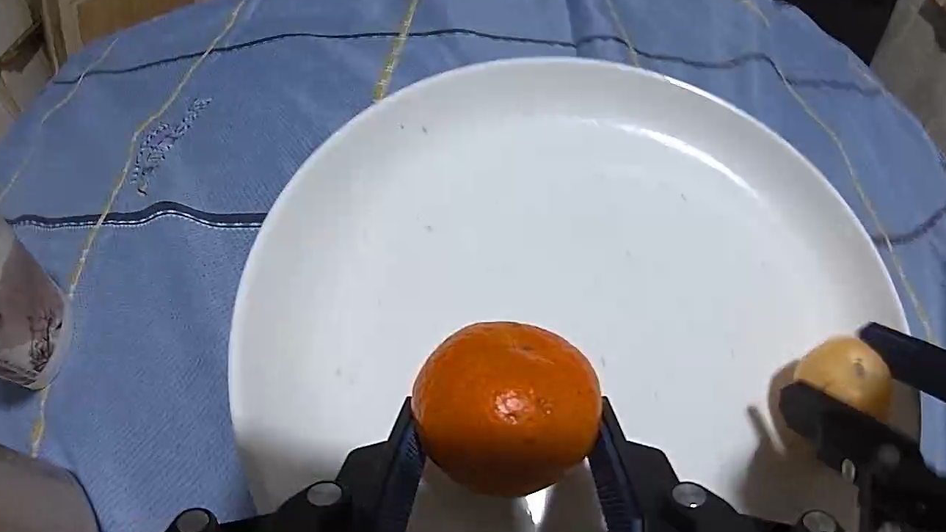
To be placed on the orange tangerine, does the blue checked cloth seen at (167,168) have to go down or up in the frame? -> Down
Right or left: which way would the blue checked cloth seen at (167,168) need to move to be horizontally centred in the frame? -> Right
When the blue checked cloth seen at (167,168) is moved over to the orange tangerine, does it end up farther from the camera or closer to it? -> Closer
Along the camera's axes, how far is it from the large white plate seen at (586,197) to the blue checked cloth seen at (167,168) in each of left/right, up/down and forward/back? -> Left 21.4cm, then up 2.7cm, then back 0.2cm
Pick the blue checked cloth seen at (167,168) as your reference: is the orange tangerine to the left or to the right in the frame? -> Right
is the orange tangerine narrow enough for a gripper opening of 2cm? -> No
